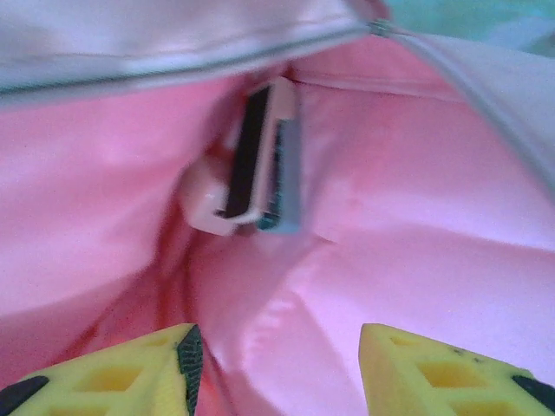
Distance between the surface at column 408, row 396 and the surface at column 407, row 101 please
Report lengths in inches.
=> About 8.2 in.
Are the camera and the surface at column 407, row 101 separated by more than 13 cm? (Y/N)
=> Y.
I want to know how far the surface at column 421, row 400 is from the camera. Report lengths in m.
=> About 0.056 m.
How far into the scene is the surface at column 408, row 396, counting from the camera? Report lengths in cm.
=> About 6.0 cm.
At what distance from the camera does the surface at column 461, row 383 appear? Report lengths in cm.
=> About 6.9 cm.
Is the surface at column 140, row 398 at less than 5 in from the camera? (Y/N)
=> Y.
